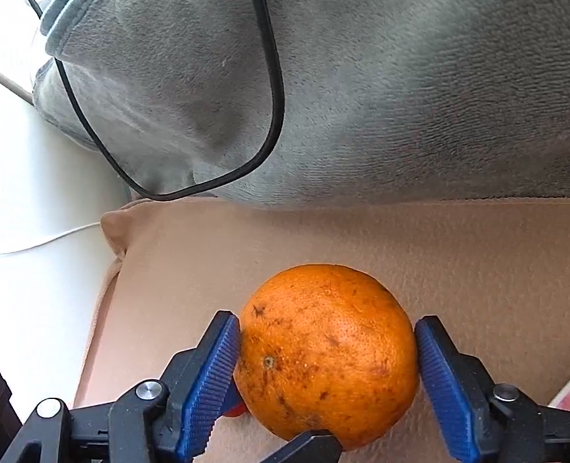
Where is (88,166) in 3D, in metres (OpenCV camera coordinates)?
(-0.229, -0.073, 0.365)

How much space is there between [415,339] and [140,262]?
1.076ft

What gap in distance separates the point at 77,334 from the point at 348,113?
1.333 feet

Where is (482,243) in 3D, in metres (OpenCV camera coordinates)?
(0.094, 0.006, 0.152)

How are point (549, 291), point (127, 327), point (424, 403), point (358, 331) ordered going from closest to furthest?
point (358, 331), point (549, 291), point (424, 403), point (127, 327)

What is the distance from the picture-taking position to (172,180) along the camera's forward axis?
33.7cm

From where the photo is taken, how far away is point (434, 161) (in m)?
0.118

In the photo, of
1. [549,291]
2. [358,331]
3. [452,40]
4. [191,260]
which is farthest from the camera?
[191,260]

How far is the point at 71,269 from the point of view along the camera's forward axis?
0.364 metres

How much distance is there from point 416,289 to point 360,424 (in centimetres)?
9.1

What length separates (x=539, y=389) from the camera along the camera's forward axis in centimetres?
11.2

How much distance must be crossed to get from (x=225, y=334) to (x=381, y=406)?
52 millimetres

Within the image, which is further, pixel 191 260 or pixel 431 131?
pixel 191 260

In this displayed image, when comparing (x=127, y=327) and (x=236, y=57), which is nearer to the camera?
(x=236, y=57)

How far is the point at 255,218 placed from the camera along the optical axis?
271 mm

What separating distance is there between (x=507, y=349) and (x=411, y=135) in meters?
0.102

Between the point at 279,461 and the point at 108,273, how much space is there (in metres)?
0.374

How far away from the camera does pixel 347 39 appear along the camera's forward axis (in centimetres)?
9.7

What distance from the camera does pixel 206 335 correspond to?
0.341ft

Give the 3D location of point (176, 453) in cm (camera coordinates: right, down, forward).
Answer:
(-2.4, 4.6, 6.2)

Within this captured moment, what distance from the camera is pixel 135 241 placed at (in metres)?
0.383

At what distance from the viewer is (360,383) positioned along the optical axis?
9.5cm

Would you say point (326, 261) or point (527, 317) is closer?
point (527, 317)
